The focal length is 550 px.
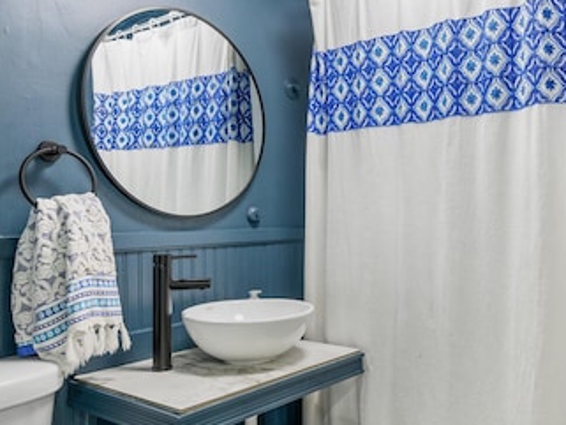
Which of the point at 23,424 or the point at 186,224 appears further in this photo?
the point at 186,224

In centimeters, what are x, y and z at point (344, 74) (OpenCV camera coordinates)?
(24, -52, 208)

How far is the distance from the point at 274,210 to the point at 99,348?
3.16 feet

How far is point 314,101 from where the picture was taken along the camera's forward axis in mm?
2177

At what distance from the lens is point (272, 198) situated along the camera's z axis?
7.61ft

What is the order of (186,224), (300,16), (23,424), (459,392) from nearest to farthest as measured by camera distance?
(23,424) < (459,392) < (186,224) < (300,16)

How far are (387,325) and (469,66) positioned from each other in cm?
94

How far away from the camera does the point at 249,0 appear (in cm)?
223

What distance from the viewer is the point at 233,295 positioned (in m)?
2.17

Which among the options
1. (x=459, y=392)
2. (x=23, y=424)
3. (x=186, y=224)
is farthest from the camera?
(x=186, y=224)

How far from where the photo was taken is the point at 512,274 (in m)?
1.58

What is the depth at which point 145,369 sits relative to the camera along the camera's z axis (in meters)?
1.76

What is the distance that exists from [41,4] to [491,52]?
51.2 inches

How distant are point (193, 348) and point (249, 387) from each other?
0.53m

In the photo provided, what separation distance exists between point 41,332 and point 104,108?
2.25 ft

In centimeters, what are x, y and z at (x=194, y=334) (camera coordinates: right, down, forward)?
(-25, 36, 169)

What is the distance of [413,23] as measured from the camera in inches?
73.0

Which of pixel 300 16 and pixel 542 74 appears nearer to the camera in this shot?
pixel 542 74

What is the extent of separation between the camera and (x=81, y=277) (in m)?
1.52

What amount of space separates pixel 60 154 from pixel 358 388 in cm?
124

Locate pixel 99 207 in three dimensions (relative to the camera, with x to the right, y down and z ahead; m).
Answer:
(-0.49, -0.01, 1.66)

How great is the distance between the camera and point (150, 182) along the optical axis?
193cm

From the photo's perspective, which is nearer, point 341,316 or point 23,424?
point 23,424
